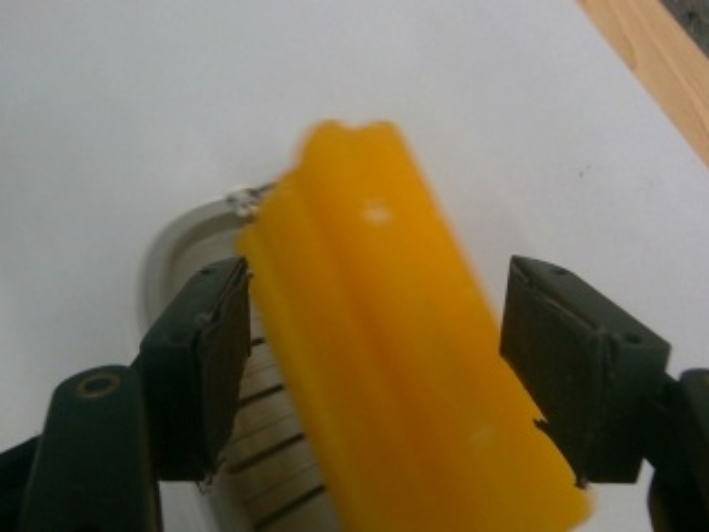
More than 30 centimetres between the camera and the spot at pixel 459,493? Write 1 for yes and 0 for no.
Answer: 0
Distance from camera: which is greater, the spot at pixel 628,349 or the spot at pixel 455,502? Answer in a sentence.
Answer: Out of the spot at pixel 628,349 and the spot at pixel 455,502, the one further from the camera is the spot at pixel 455,502.
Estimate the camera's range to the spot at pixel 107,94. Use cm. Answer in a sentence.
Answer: The spot at pixel 107,94 appears at a camera distance of 21.7 centimetres.
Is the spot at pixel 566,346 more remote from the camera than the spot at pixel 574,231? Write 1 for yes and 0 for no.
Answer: 0
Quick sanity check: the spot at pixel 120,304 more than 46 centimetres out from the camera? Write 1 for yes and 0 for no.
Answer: 0
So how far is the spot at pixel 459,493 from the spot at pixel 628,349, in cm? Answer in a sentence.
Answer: Between the spot at pixel 459,493 and the spot at pixel 628,349, the distance is 7.1 centimetres.
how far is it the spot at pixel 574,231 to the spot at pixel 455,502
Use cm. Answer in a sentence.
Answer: Taking depth into account, the spot at pixel 574,231 and the spot at pixel 455,502 are 13.6 centimetres apart.
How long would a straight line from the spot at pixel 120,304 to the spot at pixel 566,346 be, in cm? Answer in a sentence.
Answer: The spot at pixel 120,304 and the spot at pixel 566,346 sit about 17.1 centimetres from each other.
